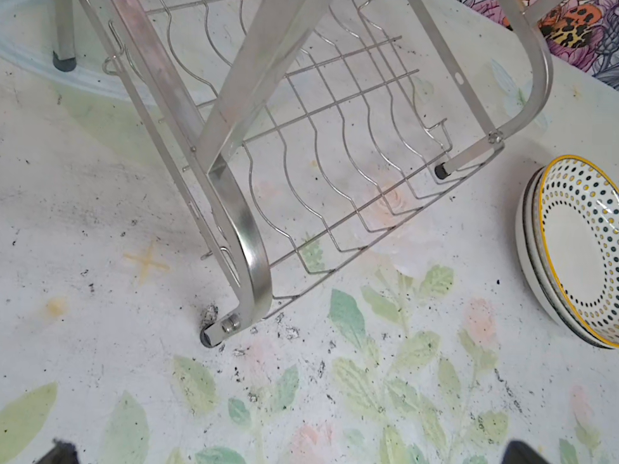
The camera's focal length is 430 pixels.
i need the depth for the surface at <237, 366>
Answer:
31.4cm
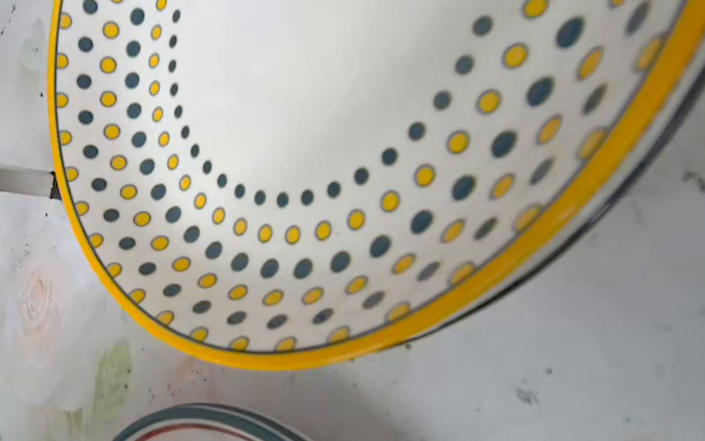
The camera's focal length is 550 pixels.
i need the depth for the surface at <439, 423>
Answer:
18.6cm
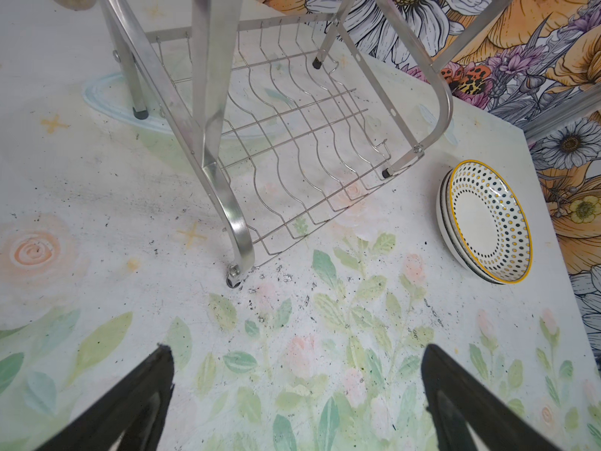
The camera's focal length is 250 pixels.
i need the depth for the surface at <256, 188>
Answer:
33.7cm
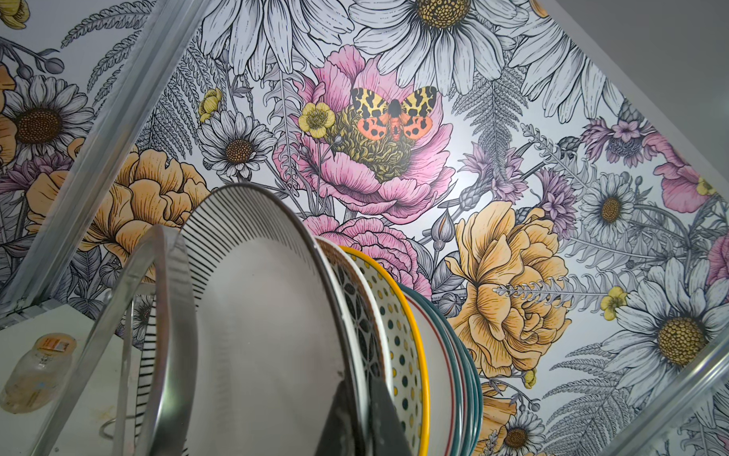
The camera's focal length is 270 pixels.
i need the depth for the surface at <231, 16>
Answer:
44.4cm
